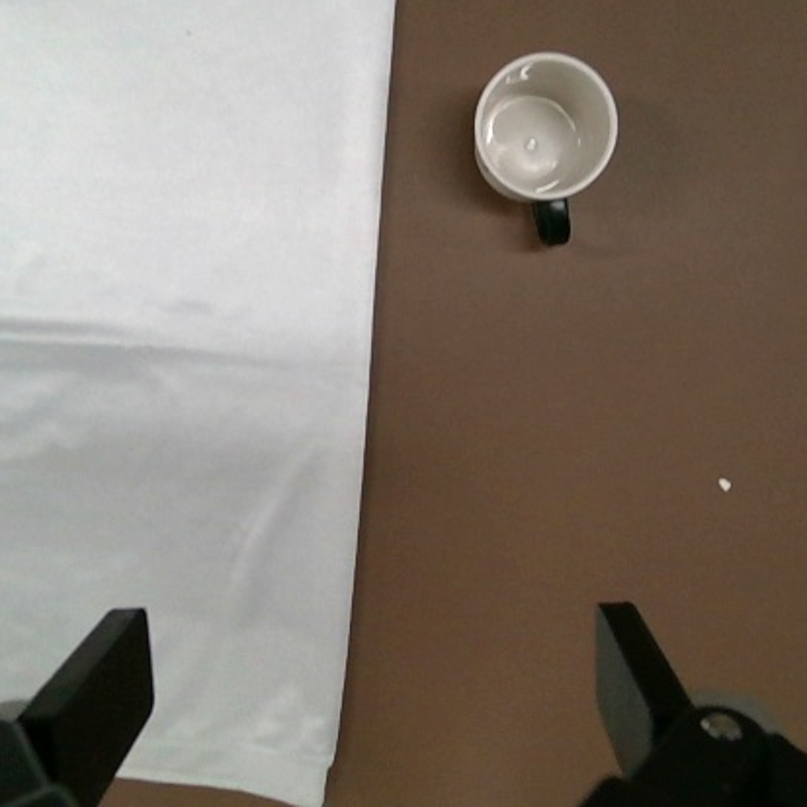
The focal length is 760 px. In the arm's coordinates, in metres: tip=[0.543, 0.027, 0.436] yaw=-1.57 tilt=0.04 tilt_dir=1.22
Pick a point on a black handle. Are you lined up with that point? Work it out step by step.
Black handle: pixel (552, 219)
Going straight down, the gripper lands at: (428, 359)
Error right in the image ≈ 0.091 m
Error up in the image ≈ 0.106 m
Image right, in the arm's axes = (cos(yaw), sin(yaw)) = (cos(-1.57), sin(-1.57)) = (0.001, -1.000)
Image up, in the arm's axes = (-sin(yaw), cos(yaw)) = (1.000, 0.001)
Move = error right × image right + error up × image up = 0.091 × (0.001, -1.000) + 0.106 × (1.000, 0.001) = (0.106, -0.091) m
Target = tip + move = (0.543, 0.027) + (0.106, -0.091) = (0.649, -0.064) m
Distance to move = √(0.106² + (-0.091)²) = 0.140 m
Lined up (within 0.02 m)? 0.140 ≥ 0.02, so no
